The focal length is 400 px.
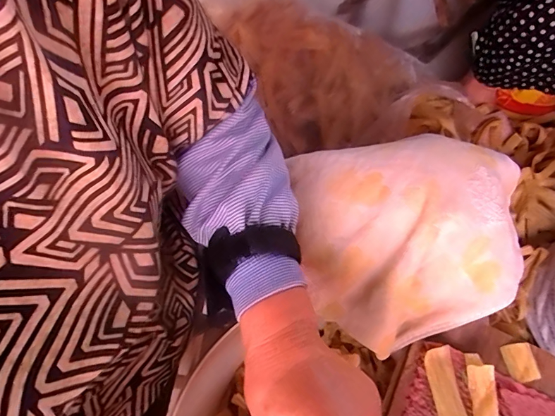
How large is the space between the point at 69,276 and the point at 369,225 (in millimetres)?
219

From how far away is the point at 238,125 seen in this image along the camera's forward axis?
0.31 metres

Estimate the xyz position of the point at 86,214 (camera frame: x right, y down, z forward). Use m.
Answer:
(-0.104, 0.004, 0.228)

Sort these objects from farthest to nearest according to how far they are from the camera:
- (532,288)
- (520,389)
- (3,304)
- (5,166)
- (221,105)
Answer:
(532,288), (520,389), (221,105), (3,304), (5,166)

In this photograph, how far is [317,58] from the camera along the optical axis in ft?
2.19

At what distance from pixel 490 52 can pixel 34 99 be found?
0.69 m

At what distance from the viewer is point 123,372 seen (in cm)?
31.2

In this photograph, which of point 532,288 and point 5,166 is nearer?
point 5,166

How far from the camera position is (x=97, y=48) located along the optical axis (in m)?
0.21

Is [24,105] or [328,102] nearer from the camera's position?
[24,105]

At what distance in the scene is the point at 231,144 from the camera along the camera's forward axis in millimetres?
303

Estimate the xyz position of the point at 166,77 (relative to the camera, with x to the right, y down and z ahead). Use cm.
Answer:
(-7.0, -8.3, 25.9)

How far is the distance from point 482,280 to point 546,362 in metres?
0.11

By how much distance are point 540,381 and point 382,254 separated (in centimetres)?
19.2

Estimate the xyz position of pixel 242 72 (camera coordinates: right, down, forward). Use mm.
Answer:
(-27, -105, 311)

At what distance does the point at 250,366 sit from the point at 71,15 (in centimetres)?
21.5

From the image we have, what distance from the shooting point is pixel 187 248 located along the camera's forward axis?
0.38 m

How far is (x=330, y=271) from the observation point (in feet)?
1.17

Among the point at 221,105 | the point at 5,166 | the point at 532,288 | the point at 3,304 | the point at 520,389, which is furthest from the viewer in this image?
the point at 532,288

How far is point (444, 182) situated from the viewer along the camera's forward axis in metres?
0.31

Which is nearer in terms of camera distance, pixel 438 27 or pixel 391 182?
pixel 391 182

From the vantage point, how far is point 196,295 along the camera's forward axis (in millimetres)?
379

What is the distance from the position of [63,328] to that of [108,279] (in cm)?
3.7
